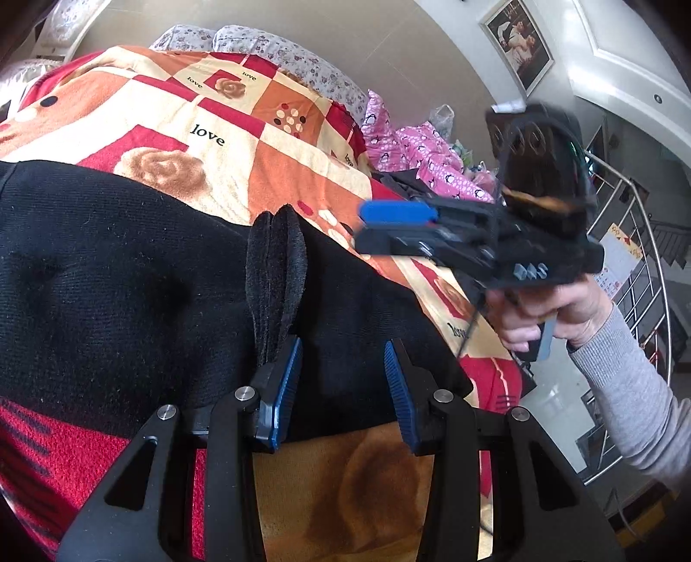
Q: From the camera, how far is the spot at pixel [512, 255]? Give it in cm. Roughly is fine.
A: 12
Q: Given the spot at pixel [393, 95] and the spot at pixel [369, 109], return the one farther from the camera.
A: spot at pixel [393, 95]
Q: Camera distance of the spot at pixel [302, 292]? Give it in cm. Roughly is fine.
A: 14
Q: Report the depth value at the spot at pixel [211, 252]. Give it in cm. Roughly is fine.
A: 13
